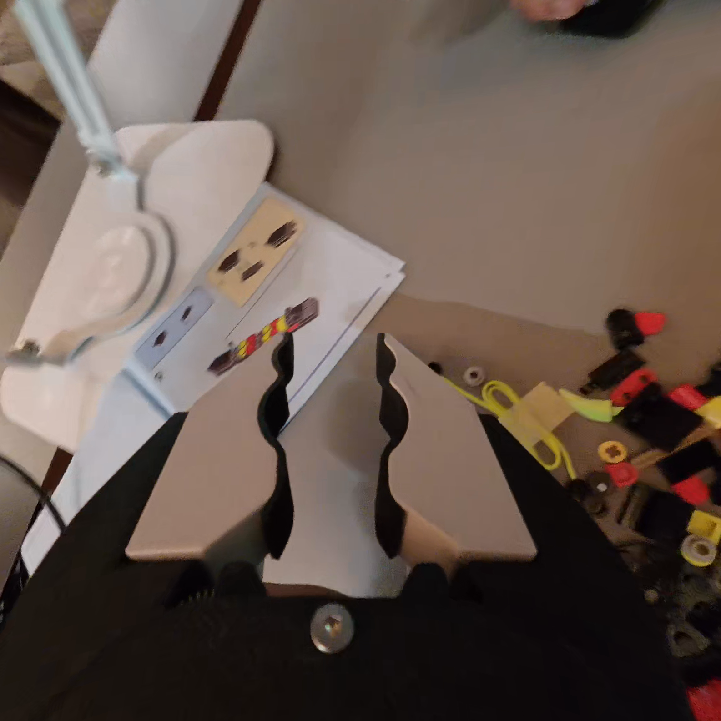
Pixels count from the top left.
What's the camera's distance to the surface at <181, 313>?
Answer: Approximately 0.209 meters.
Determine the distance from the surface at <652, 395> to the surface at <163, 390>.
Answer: Approximately 0.220 meters.
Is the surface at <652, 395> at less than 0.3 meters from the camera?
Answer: Yes.
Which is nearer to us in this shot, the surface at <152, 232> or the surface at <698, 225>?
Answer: The surface at <698, 225>.
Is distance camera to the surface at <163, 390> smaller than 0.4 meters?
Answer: Yes.
